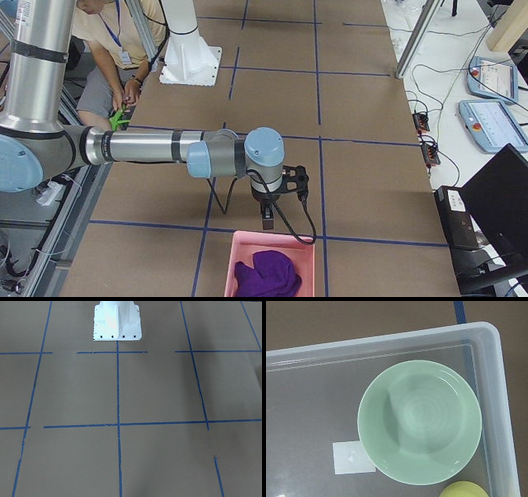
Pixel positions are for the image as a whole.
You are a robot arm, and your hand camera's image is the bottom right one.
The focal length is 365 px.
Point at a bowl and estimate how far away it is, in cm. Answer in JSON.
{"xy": [419, 422], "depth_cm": 38.8}
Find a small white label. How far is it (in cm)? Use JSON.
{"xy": [354, 457], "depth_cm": 39.7}
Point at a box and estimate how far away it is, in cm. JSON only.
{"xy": [272, 407], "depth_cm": 40.1}
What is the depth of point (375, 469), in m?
0.396
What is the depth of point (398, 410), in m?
0.387
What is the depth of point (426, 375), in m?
0.385
